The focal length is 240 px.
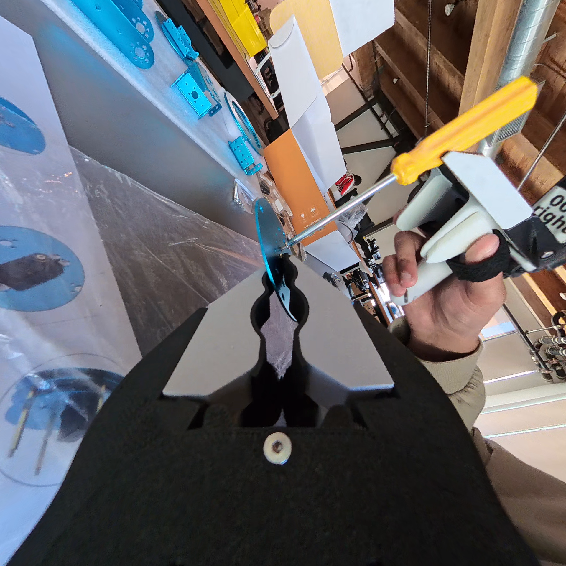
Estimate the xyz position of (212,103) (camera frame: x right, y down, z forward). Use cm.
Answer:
(-11.2, -28.7, 37.9)

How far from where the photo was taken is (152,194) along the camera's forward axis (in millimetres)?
189

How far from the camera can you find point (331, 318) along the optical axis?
9.0 centimetres

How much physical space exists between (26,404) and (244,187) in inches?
12.95

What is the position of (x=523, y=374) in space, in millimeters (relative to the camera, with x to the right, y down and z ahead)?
(4518, 1720, 4463)

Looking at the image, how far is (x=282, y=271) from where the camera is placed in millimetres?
130

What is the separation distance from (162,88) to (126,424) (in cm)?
34.7

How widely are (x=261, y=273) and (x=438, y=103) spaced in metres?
6.637

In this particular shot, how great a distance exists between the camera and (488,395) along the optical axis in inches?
172.68

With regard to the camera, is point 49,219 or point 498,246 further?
point 498,246

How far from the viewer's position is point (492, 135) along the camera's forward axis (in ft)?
9.667

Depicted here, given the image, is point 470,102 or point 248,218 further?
point 470,102

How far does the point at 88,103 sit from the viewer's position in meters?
0.172

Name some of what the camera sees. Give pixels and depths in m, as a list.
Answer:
- thin round blue metal disc (271,244): 0.126 m

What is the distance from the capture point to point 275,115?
1207mm

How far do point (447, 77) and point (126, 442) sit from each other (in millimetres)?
6512

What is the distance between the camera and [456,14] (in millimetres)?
3605

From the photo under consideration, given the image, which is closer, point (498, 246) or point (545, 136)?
point (498, 246)
